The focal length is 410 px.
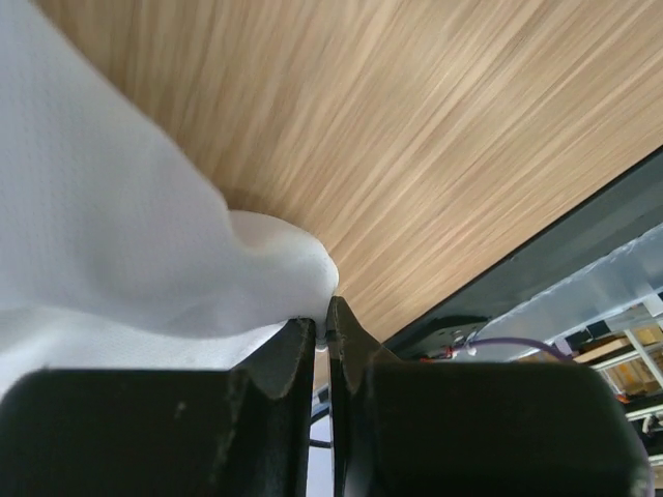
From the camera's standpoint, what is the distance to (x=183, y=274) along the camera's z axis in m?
0.112

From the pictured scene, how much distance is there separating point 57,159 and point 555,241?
0.246 meters

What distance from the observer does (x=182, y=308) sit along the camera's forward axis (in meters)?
0.126

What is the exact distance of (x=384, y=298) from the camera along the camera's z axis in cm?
23.5

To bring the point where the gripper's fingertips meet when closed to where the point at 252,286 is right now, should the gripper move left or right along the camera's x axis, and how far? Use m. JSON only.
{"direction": "left", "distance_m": 0.021}

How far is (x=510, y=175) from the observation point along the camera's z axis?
15.5 centimetres

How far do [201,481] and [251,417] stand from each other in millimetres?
12

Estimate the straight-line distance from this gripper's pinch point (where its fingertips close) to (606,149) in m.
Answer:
0.129

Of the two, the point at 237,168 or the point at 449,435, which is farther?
the point at 237,168

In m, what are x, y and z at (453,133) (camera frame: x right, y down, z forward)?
(0.036, -0.035, 0.122)

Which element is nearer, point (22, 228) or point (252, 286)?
point (22, 228)

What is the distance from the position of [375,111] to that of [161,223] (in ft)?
0.196

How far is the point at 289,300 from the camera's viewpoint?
13.5 centimetres

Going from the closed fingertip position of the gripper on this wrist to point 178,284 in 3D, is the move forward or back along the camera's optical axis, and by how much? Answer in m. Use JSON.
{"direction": "back", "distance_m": 0.035}

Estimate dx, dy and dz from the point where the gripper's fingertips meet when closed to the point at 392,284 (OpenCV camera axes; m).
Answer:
(0.035, 0.000, 0.069)

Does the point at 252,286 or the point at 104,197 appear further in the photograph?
the point at 252,286

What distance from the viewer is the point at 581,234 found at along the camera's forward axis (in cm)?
24.2

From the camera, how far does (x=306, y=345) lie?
9.7cm

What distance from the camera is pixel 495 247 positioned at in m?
0.222

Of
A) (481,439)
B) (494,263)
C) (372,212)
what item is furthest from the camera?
(494,263)

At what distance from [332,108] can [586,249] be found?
24.3 centimetres

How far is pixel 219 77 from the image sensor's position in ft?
0.267

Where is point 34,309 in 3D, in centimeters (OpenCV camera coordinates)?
(-8.3, 1.6, 11.2)

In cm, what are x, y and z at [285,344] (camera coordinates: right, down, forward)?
(-1.1, 2.2, 9.6)

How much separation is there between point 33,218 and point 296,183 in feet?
0.210

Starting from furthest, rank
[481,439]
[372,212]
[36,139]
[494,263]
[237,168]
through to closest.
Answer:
[494,263] → [372,212] → [237,168] → [36,139] → [481,439]

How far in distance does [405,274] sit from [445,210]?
0.058 meters
